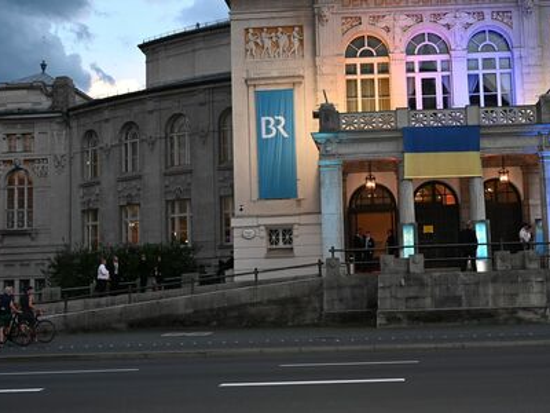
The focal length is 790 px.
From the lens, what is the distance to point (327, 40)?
31889 mm

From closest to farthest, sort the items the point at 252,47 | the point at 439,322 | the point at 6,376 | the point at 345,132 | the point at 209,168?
the point at 6,376 → the point at 439,322 → the point at 345,132 → the point at 252,47 → the point at 209,168

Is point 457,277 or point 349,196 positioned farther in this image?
point 349,196

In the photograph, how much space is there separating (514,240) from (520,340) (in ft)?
47.8

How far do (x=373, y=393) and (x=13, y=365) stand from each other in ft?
32.6

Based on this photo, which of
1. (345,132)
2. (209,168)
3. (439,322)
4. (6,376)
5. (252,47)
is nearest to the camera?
(6,376)

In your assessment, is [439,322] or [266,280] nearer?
[439,322]

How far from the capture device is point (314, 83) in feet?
105

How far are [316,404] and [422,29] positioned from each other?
24725mm

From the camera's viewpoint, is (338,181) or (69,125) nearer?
(338,181)

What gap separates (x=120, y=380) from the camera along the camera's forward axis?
42.8 ft

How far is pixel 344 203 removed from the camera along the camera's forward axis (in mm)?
32409

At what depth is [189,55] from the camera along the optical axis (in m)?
46.7

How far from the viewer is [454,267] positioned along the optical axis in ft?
97.5

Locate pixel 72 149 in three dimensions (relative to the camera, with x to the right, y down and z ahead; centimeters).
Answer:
(-1172, -332, 4724)

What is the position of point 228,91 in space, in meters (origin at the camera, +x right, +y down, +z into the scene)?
(-2.33, -5.89, 40.79)

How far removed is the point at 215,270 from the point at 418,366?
2673 cm

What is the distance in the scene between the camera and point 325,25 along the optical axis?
105 ft

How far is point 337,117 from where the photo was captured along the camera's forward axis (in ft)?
91.3

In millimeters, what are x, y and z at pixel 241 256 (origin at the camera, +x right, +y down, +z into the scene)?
(-1343, 2038, 32202)

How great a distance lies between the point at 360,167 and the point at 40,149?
23.7 metres

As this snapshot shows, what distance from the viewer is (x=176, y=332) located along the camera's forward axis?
938 inches

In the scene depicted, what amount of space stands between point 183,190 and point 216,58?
8415 millimetres
